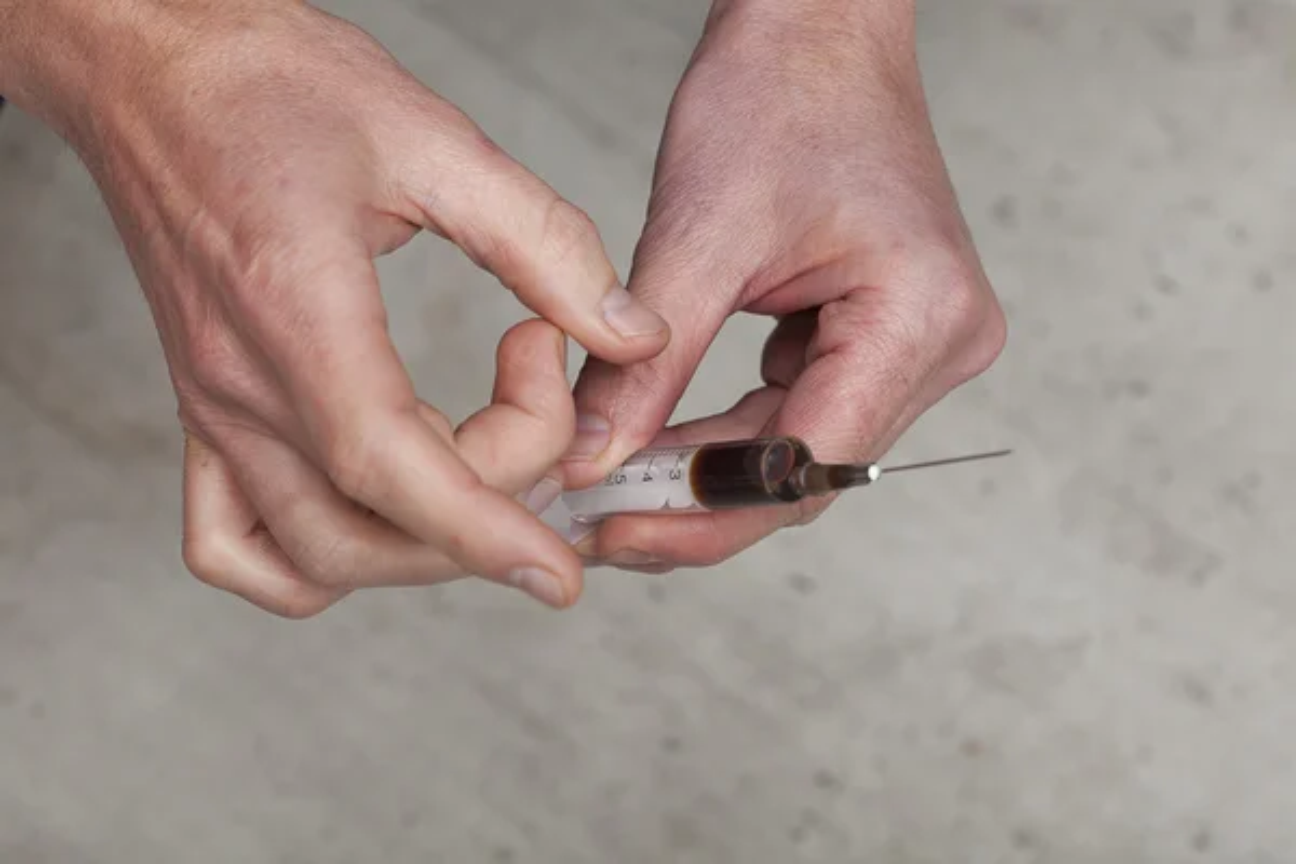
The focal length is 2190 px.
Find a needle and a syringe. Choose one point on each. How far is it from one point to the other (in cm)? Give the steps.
Needle: at (949, 461), depth ≈ 42.7 cm
Syringe: at (726, 478), depth ≈ 44.3 cm
Difference across the image ≈ 4.3 cm
Depth difference = 44.3 - 42.7 = 1.6 cm
Distance = √(difference across the image² + depth difference²) = √(4.3² + 1.6²) = 4.6 cm
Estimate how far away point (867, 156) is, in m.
0.484
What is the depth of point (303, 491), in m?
0.422
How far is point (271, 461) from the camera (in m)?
0.426
